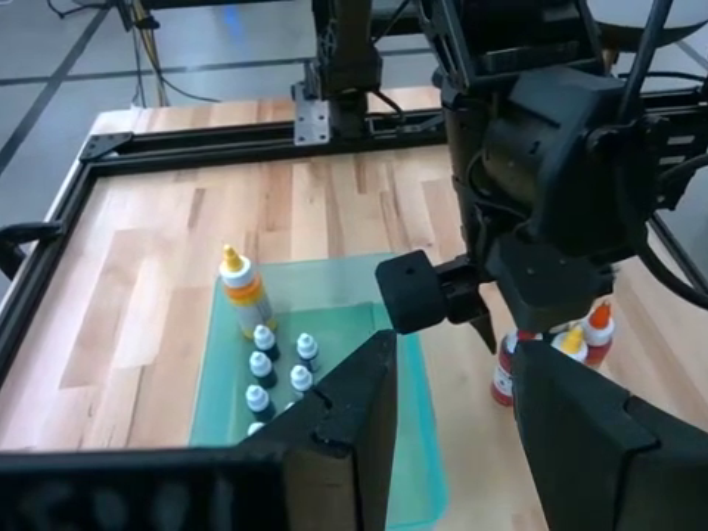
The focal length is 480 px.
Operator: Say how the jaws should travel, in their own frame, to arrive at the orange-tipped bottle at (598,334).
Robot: You'd move 0.135 m right, 0.124 m down and 0.248 m forward.
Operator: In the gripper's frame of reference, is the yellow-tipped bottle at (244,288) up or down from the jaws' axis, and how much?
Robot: The TCP, moving up or down in the gripper frame to center on the yellow-tipped bottle at (244,288), needs to go 0.108 m down.
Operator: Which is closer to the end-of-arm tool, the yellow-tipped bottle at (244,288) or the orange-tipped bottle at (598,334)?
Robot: The answer is the orange-tipped bottle.
